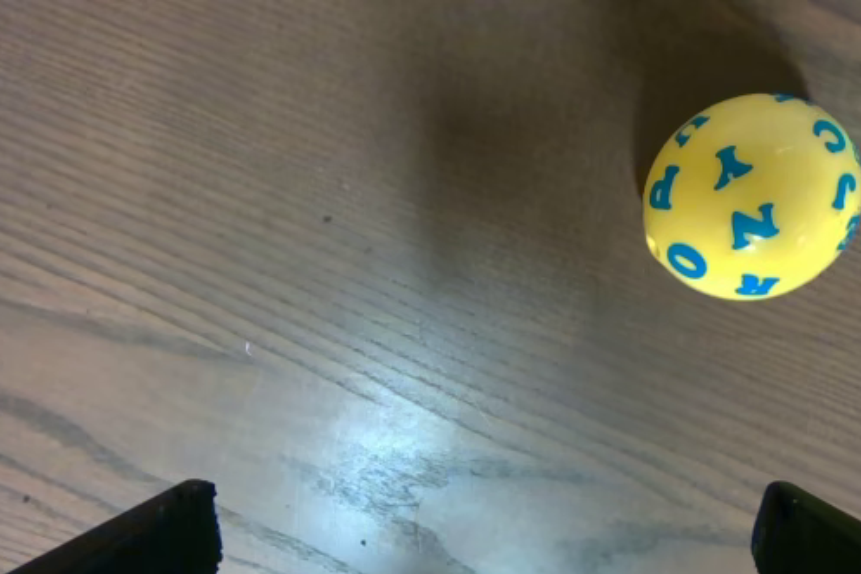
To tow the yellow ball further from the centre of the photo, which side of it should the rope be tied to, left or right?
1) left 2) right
2) right

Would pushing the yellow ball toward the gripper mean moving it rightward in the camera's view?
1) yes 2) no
2) no

